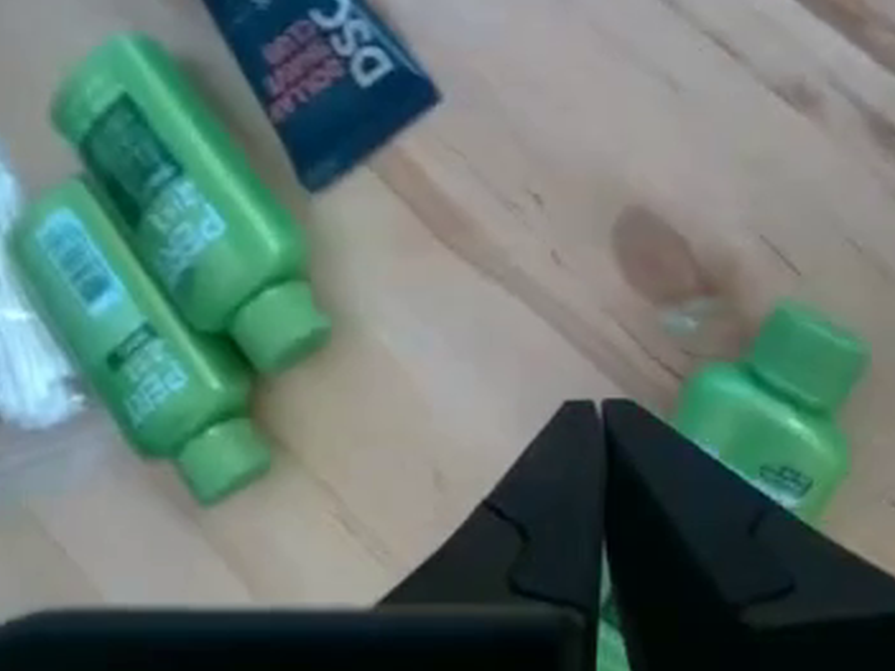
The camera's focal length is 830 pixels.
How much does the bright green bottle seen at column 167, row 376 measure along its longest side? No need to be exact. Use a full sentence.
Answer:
Judging from the image, the bright green bottle seen at column 167, row 376 is about 10 cm long.
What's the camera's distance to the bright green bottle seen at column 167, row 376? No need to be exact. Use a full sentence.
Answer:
From the viewpoint of this photo, the bright green bottle seen at column 167, row 376 is 22 cm away.
